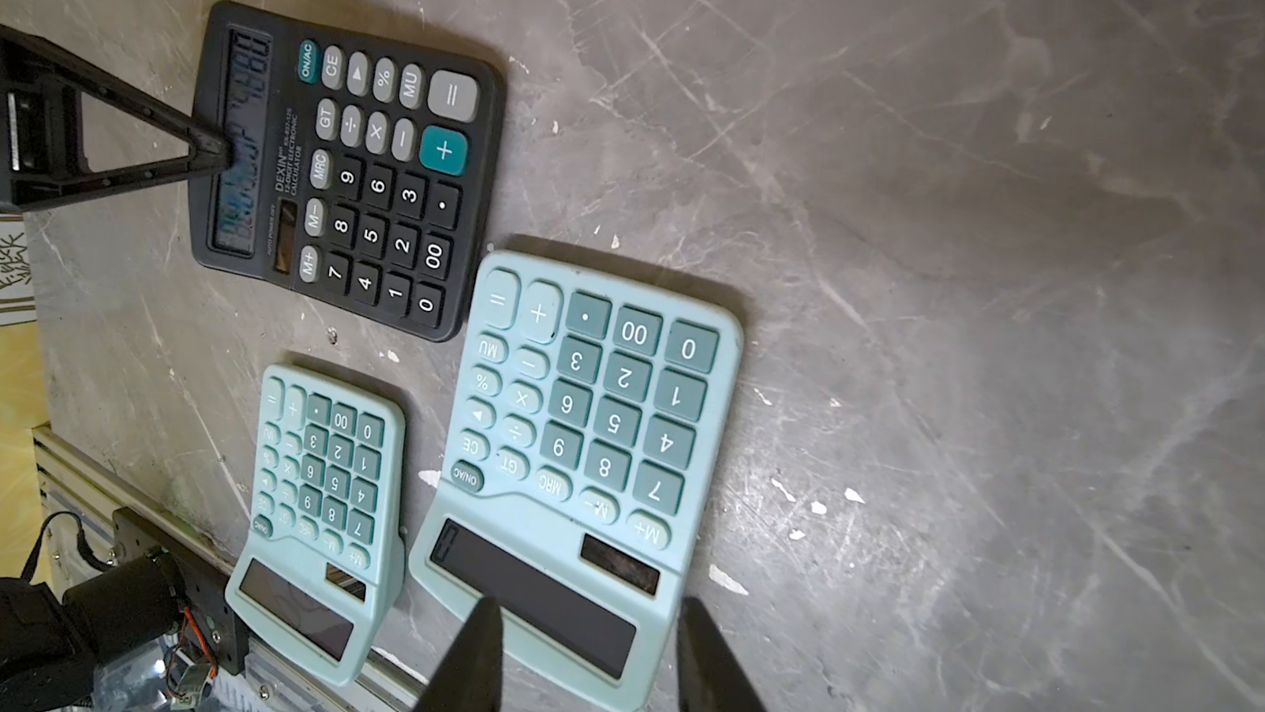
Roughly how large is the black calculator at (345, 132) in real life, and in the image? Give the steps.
Actual span ~ 12.7 cm
Edge pixels: (308, 295), (368, 35)
Apparent span = sqrt((368 - 308)**2 + (295 - 35)**2) = 267 px
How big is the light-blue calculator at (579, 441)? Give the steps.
Actual span ~ 14.9 cm
Edge pixels: (525, 663), (619, 278)
Apparent span = sqrt((619 - 525)**2 + (663 - 278)**2) = 396 px
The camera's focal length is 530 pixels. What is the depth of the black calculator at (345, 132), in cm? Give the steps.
Distance = focal length * actual span / apparent span = 530 * 12.7 / 267 = 25.2 cm
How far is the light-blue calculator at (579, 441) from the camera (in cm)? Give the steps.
Distance = focal length * actual span / apparent span = 530 * 14.9 / 396 = 19.9 cm
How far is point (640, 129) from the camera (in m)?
0.211
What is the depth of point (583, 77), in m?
0.220
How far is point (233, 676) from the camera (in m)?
0.433
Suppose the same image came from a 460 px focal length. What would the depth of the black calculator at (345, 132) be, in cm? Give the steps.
Distance = focal length * actual span / apparent span = 460 * 12.7 / 267 = 21.9 cm
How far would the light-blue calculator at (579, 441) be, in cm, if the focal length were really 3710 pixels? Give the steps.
Distance = focal length * actual span / apparent span = 3710 * 14.9 / 396 = 139.6 cm
